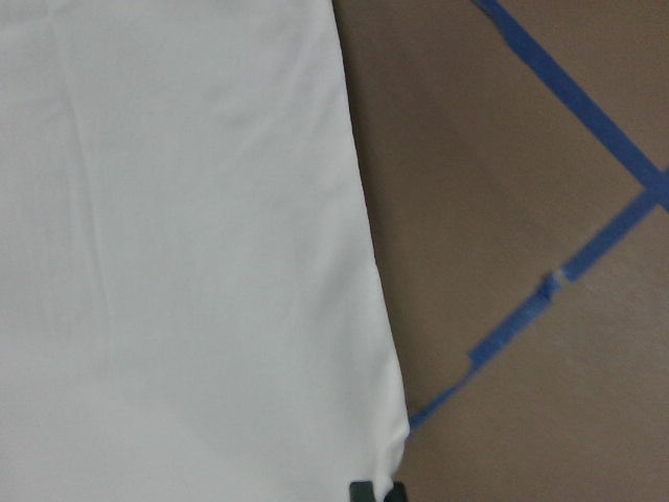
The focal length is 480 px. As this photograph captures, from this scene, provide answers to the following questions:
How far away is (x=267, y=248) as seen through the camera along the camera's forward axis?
0.23m

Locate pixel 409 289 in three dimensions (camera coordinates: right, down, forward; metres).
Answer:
(0.036, 0.019, 0.234)

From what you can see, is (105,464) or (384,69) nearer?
(384,69)

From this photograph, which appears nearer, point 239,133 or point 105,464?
point 239,133

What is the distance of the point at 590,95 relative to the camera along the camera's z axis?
0.724ft

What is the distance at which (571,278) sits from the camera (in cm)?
23.1

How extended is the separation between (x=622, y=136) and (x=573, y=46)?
47mm

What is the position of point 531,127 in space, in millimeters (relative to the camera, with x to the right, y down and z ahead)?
(90, -56, 223)

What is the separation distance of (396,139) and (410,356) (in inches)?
4.13

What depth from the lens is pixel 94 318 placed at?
9.42 inches

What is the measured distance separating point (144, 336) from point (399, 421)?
13.0cm

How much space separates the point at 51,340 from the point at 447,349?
0.20m

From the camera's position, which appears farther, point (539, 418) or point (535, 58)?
point (539, 418)

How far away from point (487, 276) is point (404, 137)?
0.08m

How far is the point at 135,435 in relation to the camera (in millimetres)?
245

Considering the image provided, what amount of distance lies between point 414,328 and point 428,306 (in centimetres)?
1.3

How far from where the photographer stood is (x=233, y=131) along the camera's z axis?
0.744 ft

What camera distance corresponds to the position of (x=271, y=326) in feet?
0.77

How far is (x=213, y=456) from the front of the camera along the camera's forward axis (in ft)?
0.80

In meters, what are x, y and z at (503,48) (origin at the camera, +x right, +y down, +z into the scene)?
(0.076, -0.091, 0.219)

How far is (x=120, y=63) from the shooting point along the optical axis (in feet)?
0.74
